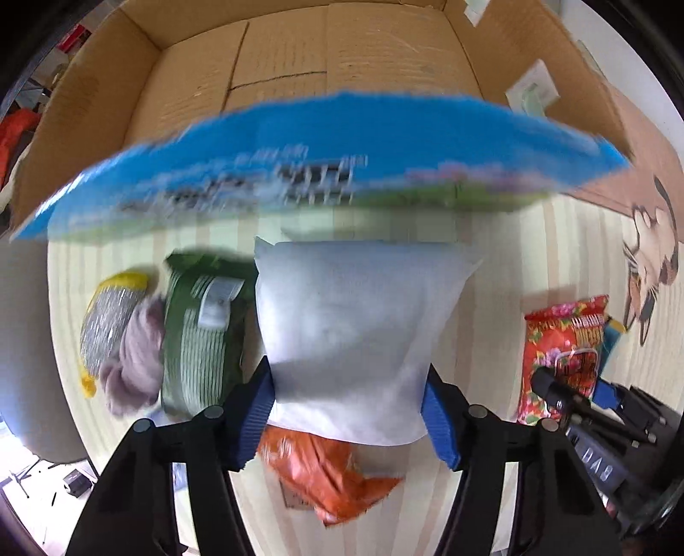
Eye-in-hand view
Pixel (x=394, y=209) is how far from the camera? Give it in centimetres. 13.7
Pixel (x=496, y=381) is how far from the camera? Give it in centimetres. 14.2
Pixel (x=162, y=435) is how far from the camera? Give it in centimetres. 6.2
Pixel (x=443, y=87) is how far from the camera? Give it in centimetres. 12.7
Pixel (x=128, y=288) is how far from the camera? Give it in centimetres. 14.5
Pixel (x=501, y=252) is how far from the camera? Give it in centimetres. 13.7
